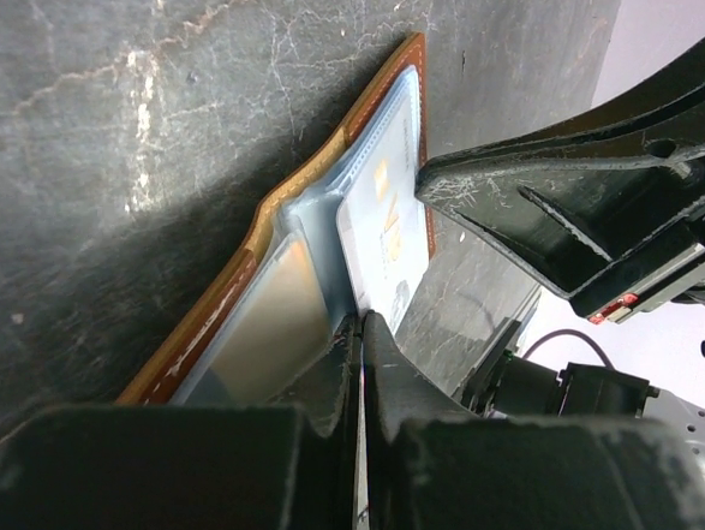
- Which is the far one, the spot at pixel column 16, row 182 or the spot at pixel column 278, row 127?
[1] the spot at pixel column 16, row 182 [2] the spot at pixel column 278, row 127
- 2
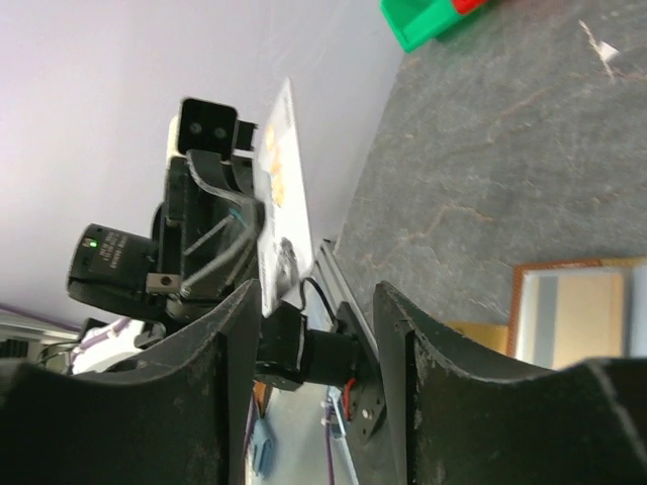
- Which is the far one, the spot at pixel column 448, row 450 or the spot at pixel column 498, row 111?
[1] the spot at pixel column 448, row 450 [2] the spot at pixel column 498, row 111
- 2
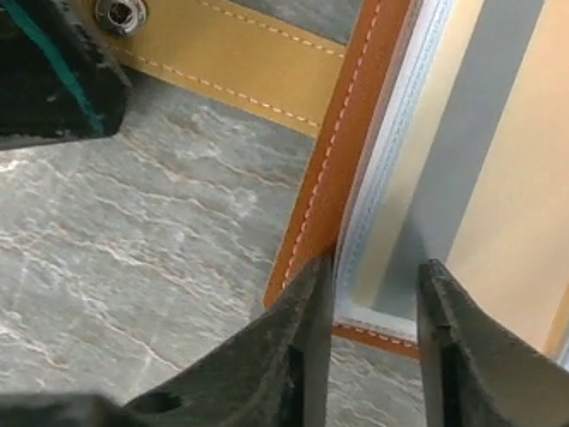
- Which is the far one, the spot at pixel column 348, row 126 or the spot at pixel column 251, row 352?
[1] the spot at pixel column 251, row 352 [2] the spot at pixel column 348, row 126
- 2
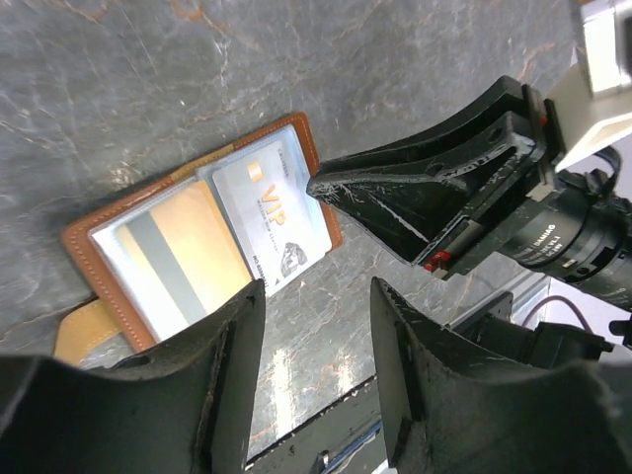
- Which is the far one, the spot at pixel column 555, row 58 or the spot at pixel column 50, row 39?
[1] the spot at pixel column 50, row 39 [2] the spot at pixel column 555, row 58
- 2
